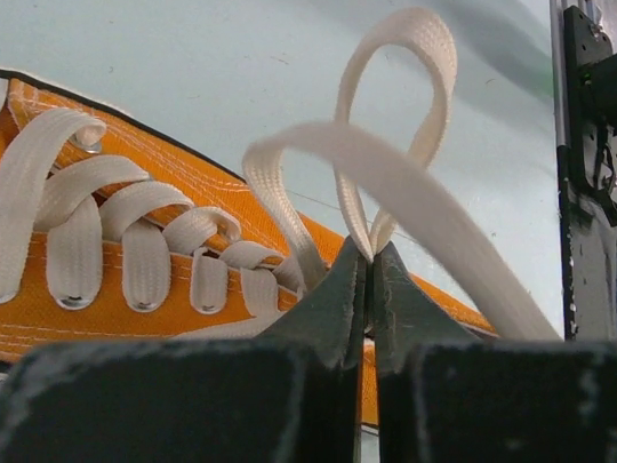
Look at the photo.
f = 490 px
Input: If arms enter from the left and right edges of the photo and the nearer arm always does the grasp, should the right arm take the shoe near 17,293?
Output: no
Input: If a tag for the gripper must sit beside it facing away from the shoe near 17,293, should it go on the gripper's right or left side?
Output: right
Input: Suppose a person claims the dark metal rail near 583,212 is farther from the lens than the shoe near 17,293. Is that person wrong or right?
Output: right
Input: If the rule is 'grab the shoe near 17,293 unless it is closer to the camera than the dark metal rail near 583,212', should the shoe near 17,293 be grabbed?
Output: no
